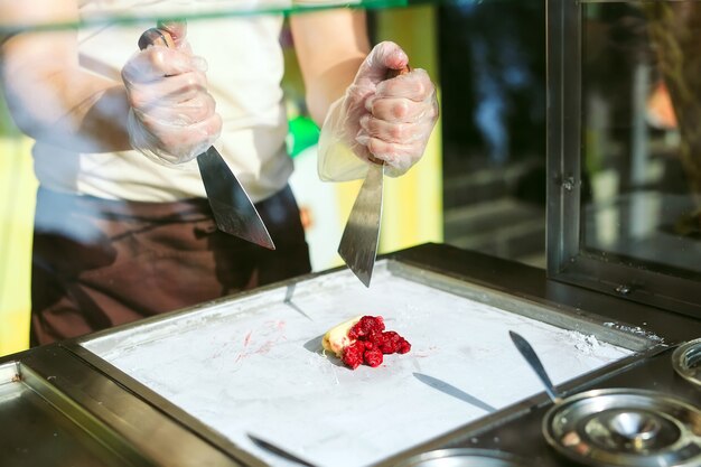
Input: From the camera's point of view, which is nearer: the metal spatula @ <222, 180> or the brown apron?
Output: Going with the metal spatula.
